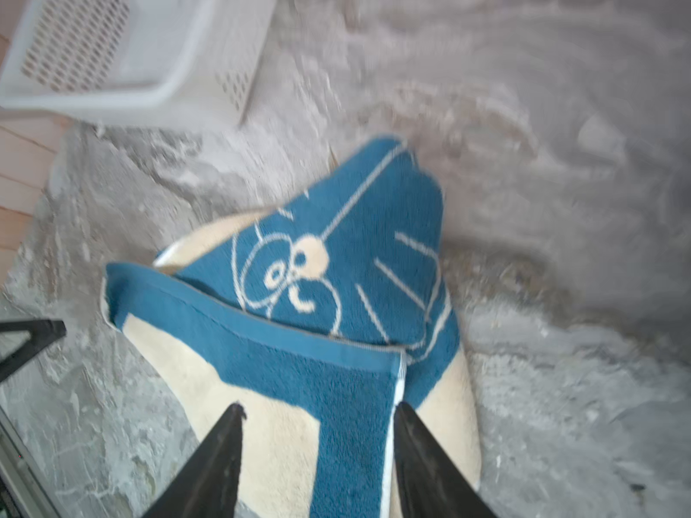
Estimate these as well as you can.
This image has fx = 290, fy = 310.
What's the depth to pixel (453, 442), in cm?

20.2 centimetres.

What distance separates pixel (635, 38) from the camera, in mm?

210 millimetres.

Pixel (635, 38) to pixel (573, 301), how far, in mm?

170 millimetres.

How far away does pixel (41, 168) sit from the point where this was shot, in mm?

462 millimetres.

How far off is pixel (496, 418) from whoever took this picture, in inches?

7.8 inches.

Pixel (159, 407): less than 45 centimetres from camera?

Yes.

